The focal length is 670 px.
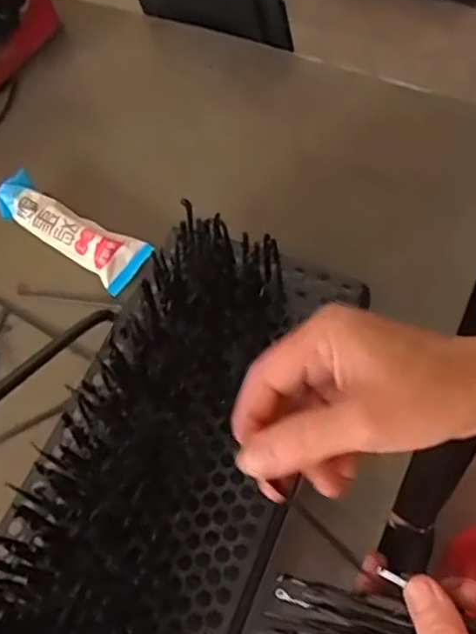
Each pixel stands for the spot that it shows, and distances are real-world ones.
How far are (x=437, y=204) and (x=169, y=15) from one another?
1.137ft

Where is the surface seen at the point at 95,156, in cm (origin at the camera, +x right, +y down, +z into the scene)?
(-14.0, -15.9, 65.9)

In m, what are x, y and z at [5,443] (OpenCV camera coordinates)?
(-0.168, 0.092, 0.501)

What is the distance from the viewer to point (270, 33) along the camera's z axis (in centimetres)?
64.7

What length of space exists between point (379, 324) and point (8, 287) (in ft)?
1.21

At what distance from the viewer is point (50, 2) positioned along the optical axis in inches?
28.57

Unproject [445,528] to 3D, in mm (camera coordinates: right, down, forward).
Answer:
(323, 328, 1040)

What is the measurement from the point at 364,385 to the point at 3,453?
31.6 cm

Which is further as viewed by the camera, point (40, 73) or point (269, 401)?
point (40, 73)

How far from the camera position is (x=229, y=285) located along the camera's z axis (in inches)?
16.16

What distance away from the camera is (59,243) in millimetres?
555

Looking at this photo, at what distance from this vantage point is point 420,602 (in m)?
0.30

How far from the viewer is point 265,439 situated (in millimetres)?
297

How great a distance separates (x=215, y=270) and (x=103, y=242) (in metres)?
0.16

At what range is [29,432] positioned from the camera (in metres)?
0.50

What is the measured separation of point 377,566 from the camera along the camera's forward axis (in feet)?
1.07

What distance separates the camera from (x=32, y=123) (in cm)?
67.7

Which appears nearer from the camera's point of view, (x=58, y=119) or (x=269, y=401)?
(x=269, y=401)

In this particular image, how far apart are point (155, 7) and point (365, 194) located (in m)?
0.31

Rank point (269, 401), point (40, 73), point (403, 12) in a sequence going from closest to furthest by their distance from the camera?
point (269, 401)
point (40, 73)
point (403, 12)

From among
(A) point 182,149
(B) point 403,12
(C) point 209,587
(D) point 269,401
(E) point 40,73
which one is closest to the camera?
(D) point 269,401

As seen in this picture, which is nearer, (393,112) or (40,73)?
(393,112)

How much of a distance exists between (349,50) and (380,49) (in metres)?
0.08
